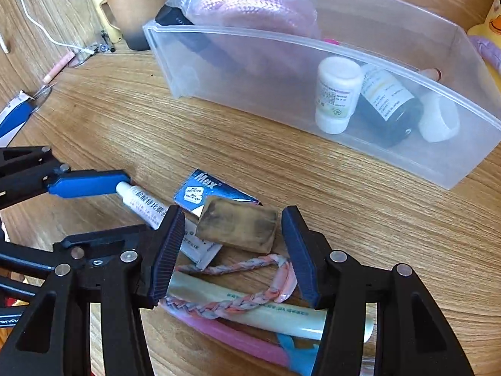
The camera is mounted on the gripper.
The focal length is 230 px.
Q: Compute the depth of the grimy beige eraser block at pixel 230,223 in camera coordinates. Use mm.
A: 114 millimetres
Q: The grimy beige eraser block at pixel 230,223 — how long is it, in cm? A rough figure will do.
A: 4 centimetres
